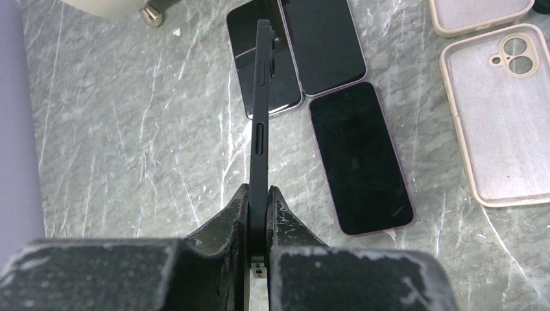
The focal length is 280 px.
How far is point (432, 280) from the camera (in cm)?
3.3
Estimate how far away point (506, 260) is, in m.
0.23
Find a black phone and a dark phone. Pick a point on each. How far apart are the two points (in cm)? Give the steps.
Black phone: pixel (373, 207), depth ≈ 26.9 cm
Dark phone: pixel (331, 66), depth ≈ 29.6 cm
Gap in the image plane ≈ 14.9 cm
Depth gap = 29.6 - 26.9 = 2.7 cm
Total distance = √(gap in the image plane² + depth gap²) = √(14.9² + 2.7²) = 15.1 cm
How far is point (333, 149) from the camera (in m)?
0.29
